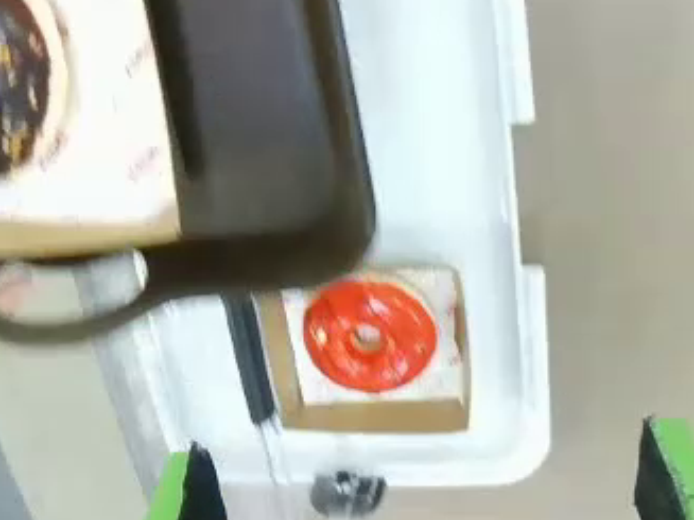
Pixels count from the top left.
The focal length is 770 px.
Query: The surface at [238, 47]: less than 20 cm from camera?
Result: no
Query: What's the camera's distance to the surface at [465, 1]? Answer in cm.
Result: 45.1 cm
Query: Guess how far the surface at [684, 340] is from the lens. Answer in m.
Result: 0.521 m
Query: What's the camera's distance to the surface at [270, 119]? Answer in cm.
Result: 27.8 cm
